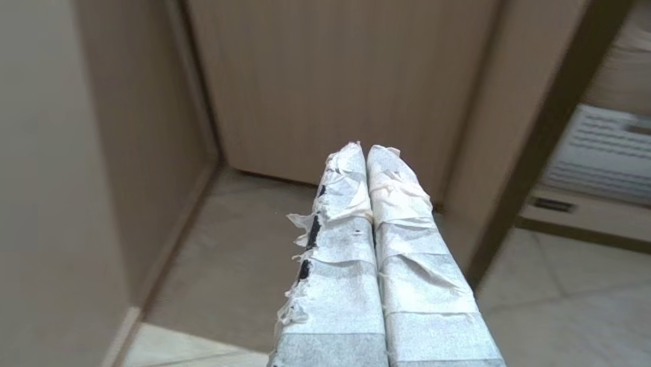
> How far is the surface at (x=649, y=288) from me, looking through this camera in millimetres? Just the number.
867
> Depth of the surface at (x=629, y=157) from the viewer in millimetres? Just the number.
810
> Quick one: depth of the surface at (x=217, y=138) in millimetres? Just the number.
978
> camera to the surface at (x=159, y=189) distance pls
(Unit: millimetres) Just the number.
816
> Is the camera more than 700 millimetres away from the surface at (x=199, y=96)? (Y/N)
Y.
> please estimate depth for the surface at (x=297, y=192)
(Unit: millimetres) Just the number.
1010
